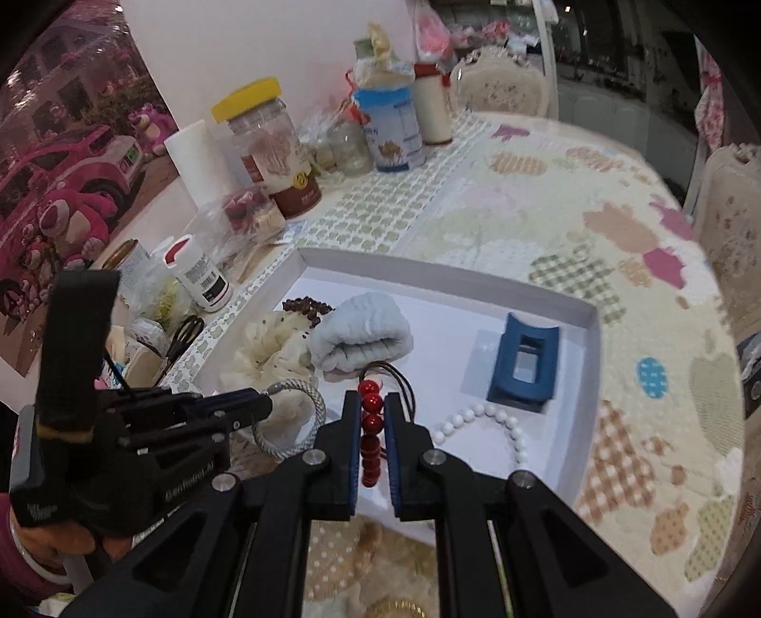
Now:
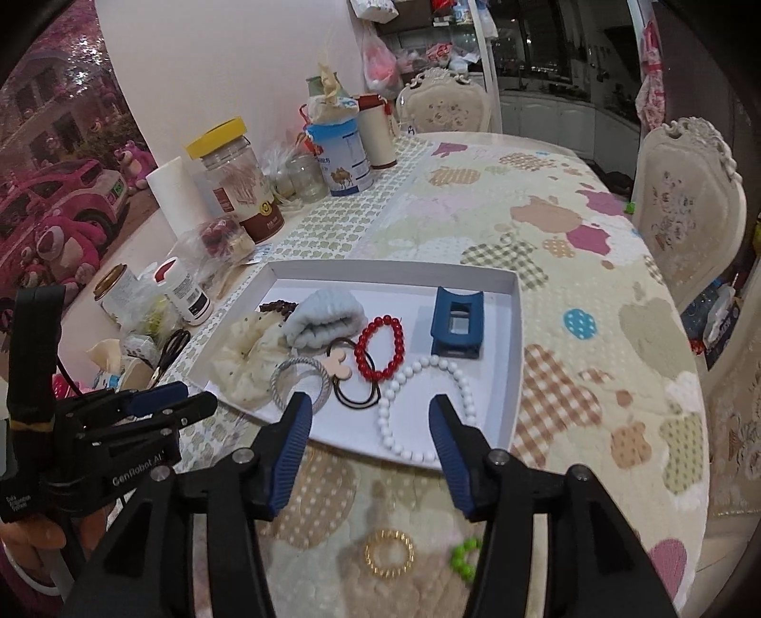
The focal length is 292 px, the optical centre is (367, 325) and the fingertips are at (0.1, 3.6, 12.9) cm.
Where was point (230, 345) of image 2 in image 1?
[244, 350]
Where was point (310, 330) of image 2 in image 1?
[342, 350]
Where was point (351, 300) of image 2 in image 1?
[396, 315]
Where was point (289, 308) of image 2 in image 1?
[318, 310]
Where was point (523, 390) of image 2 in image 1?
[588, 461]
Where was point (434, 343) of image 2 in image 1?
[494, 387]
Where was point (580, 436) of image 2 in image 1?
[627, 517]
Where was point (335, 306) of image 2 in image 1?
[374, 323]
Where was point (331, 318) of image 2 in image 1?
[369, 337]
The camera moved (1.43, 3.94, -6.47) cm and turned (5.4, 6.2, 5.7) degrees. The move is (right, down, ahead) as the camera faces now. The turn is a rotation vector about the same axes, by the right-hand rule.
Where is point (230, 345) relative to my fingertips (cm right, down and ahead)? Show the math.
Match in image 1: (244, 350)
Lens distortion: small
Without the rotation = (244, 350) rotated by (-5.4, -6.2, -5.7) degrees = (207, 395)
Shift in y = 395 - 345 = 50 px
Pixels from centre = 395 - 325 = 70 px
Depth = (focal length * move down - pixels from centre * move ahead) / shift = (292 * 3.94 - 70 * (-6.47)) / 50 = (1150.48 - (-452.9)) / 50 = 1603.38 / 50 = 32.1 cm
Right of the camera: about -16.4 cm
Down from the camera: about 2.5 cm
From the fingertips = (right, down, depth) - fingertips = (-16.4, 2.5, 32.1) - (0.1, 3.6, 12.9) = (-16.5, -1.1, 19.2) cm
Is that point where the fingertips would close? no
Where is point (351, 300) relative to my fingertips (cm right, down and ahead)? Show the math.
Match in image 1: (396, 315)
Lens distortion: small
Without the rotation = (396, 315) rotated by (-5.4, -6.2, -5.7) degrees = (365, 341)
Shift in y = 341 - 300 = 41 px
Pixels from centre = 341 - 325 = 16 px
Depth = (focal length * move down - pixels from centre * move ahead) / shift = (292 * 3.94 - 16 * (-6.47)) / 41 = (1150.48 - (-103.52)) / 41 = 1254 / 41 = 30.6 cm
Right of the camera = (x - centre x) * depth / focal length = (351 - 367) * 30.6 / 292 = -1.7 cm
Down from the camera = (y - centre y) * depth / focal length = (300 - 325) * 30.6 / 292 = -2.6 cm
From the fingertips = (right, down, depth) - fingertips = (-1.7, -2.6, 30.6) - (0.1, 3.6, 12.9) = (-1.8, -6.2, 17.7) cm
Is that point where the fingertips would close? no
